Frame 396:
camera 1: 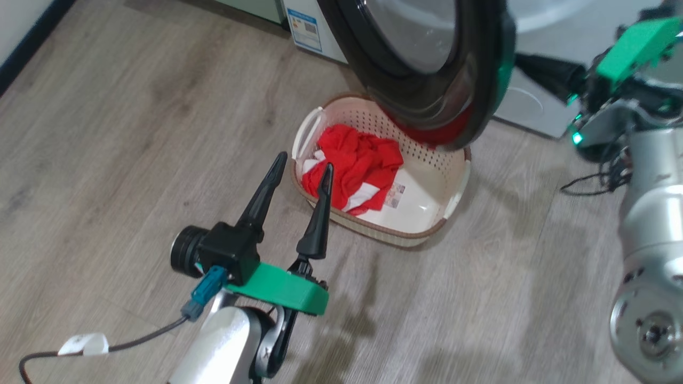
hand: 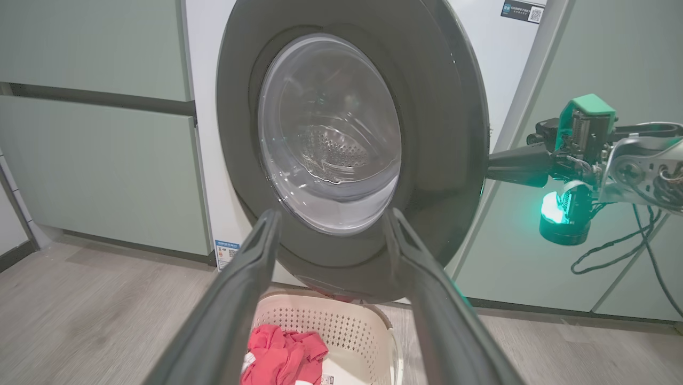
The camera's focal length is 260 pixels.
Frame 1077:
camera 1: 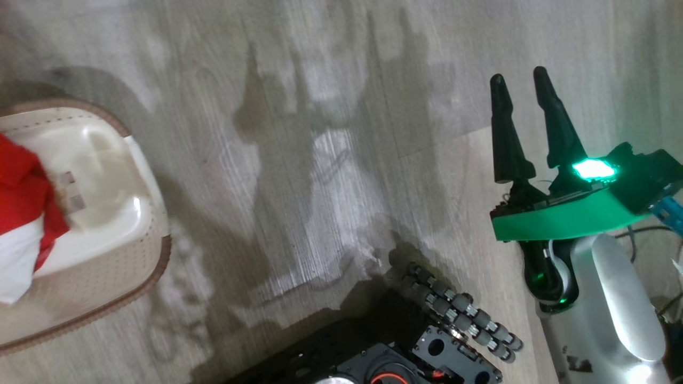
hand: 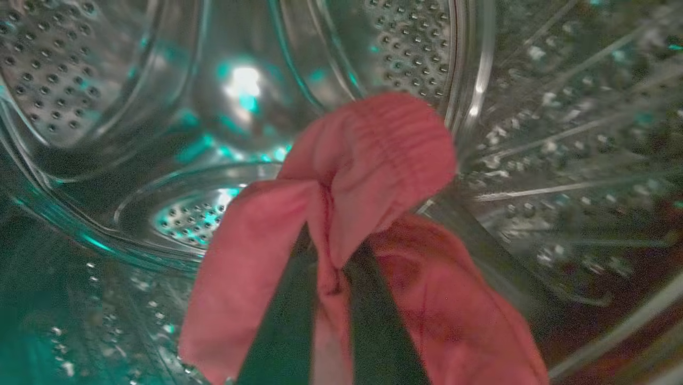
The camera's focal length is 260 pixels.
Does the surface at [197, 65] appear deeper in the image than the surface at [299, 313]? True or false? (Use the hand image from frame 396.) False
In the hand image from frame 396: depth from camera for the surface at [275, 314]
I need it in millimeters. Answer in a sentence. The distance from the camera to the surface at [275, 314] is 560 mm.
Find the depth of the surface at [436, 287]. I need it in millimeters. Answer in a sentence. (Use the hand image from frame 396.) Along the camera's viewing axis, the surface at [436, 287] is 71 mm out.
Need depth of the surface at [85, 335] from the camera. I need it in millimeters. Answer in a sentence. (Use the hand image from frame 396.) The camera is separated from the surface at [85, 335] by 565 mm.
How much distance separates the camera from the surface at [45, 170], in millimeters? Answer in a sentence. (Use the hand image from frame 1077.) The distance from the camera to the surface at [45, 170] is 213 mm.
